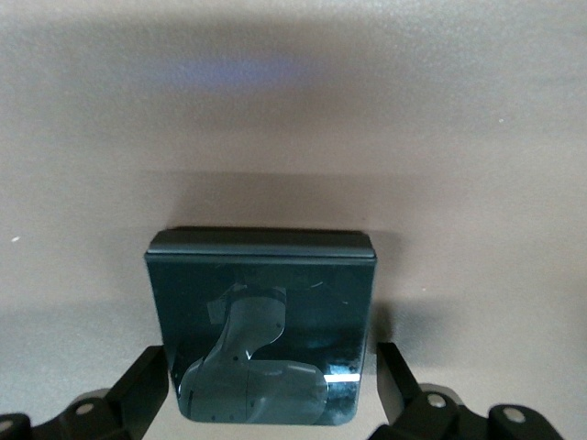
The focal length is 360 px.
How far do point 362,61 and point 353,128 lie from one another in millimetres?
18

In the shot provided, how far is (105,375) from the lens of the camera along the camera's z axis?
0.157 meters

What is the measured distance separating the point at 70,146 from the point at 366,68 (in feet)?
0.301

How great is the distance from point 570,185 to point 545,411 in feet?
0.371

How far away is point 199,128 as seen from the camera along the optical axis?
0.346ft

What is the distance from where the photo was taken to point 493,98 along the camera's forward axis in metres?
0.100

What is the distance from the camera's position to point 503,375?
15.1 centimetres

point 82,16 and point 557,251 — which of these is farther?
point 557,251

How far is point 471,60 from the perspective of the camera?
0.313 ft

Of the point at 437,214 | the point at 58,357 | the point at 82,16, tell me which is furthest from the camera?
the point at 58,357

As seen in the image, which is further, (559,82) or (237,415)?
(237,415)

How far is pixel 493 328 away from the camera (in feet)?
0.457

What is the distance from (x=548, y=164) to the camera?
10.8cm

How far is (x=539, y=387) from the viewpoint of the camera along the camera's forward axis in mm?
154

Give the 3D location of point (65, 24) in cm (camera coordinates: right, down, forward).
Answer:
(-6.1, -5.2, 9.3)

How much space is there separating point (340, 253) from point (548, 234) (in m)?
0.073

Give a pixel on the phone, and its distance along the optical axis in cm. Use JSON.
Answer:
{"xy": [261, 321], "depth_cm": 12.0}

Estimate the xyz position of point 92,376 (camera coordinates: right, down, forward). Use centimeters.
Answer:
(-9.1, 6.9, 15.7)
